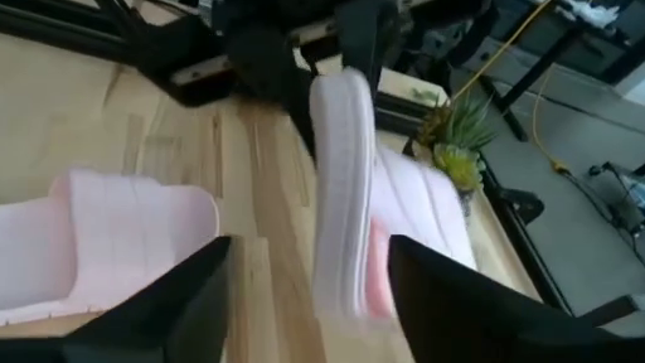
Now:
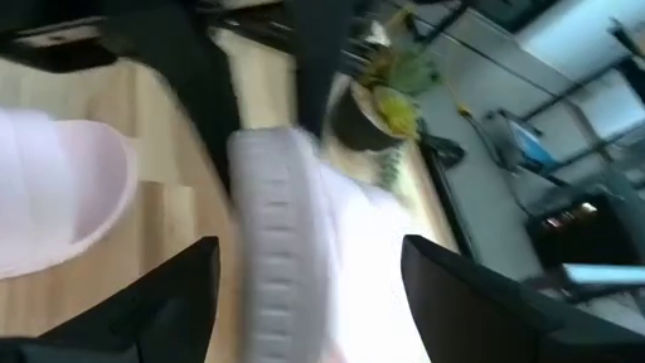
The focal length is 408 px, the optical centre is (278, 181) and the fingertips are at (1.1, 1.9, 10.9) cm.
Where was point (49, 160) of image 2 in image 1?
[158, 215]
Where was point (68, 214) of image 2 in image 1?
[170, 255]
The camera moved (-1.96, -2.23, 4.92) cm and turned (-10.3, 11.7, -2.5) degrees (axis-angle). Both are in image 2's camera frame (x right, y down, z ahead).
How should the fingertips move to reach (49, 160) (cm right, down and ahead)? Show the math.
Match in image 1: (158, 215)
Lens distortion: small
Corrected for the turn = (158, 215) rotated by (10.3, -11.7, 2.5) degrees = (60, 133)
Shift in y = 133 - 160 = -27 px
Pixels from centre = 133 - 181 = -48 px
Depth = (focal length * move down - pixels from centre * move ahead) / shift = (408 * (-2.23) - (-48) * 4.92) / (-27) = (-909.84 - (-236.16)) / (-27) = -673.68 / (-27) = 25.0 cm
Right of the camera = (x - centre x) * depth / focal length = (49 - 278) * 25.0 / 408 = -14.0 cm
Down from the camera = (y - centre y) * depth / focal length = (160 - 181) * 25.0 / 408 = -1.3 cm
From the fingertips = (right, down, depth) - fingertips = (-14.0, -1.3, 25.0) - (1.1, 1.9, 10.9) = (-15.1, -3.2, 14.1) cm
Would closing now pinch that exact spot? no
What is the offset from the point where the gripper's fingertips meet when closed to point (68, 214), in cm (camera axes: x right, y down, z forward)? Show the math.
Match in image 1: (170, 255)
Lens distortion: small
Corrected for the turn = (170, 255) rotated by (10.3, -11.7, 2.5) degrees = (75, 177)
Shift in y = 177 - 214 = -37 px
Pixels from centre = 177 - 181 = -4 px
Depth = (focal length * move down - pixels from centre * move ahead) / shift = (408 * (-2.23) - (-4) * 4.92) / (-37) = (-909.84 - (-19.68)) / (-37) = -890.16 / (-37) = 24.1 cm
Right of the camera = (x - centre x) * depth / focal length = (68 - 278) * 24.1 / 408 = -12.4 cm
Down from the camera = (y - centre y) * depth / focal length = (214 - 181) * 24.1 / 408 = 1.9 cm
From the fingertips = (right, down, depth) - fingertips = (-12.4, 1.9, 24.1) - (1.1, 1.9, 10.9) = (-13.5, 0.0, 13.2) cm
Would closing now pinch that exact spot? no
